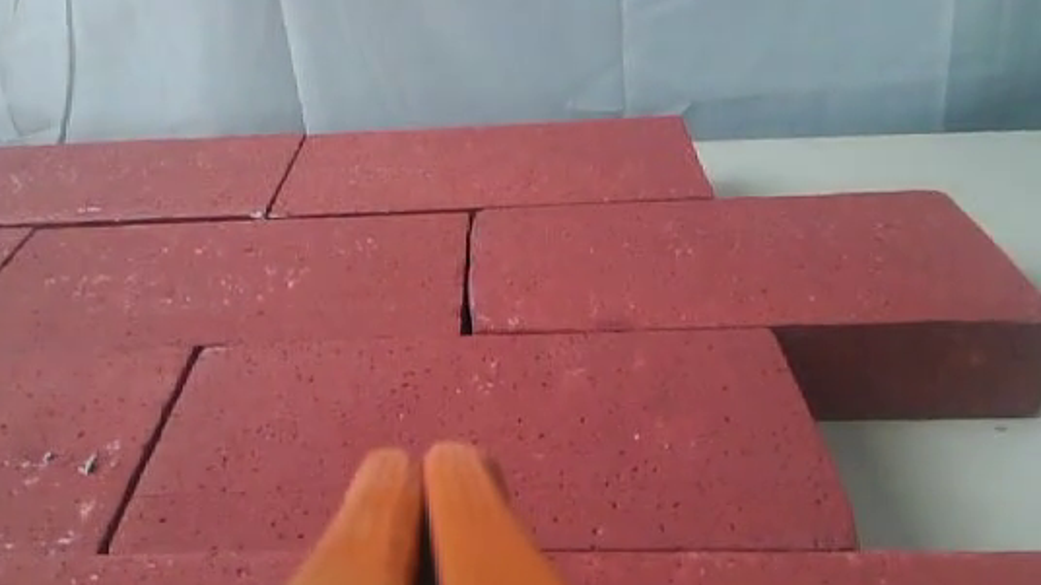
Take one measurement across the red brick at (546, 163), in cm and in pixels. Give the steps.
Actual span: about 23.1 cm
Edge pixels: (288, 177), (696, 156)
Span in the image = sqrt((696 - 288)^2 + (177 - 156)^2) = 409 px
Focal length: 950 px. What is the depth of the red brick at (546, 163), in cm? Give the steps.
Depth = focal length * actual span / span in the image = 950 * 23.1 / 409 = 53.7 cm
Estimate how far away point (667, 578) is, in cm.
27.3
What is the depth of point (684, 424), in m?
0.338
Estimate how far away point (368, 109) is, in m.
0.711
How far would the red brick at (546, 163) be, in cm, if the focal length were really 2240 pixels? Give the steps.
Depth = focal length * actual span / span in the image = 2240 * 23.1 / 409 = 126.5 cm
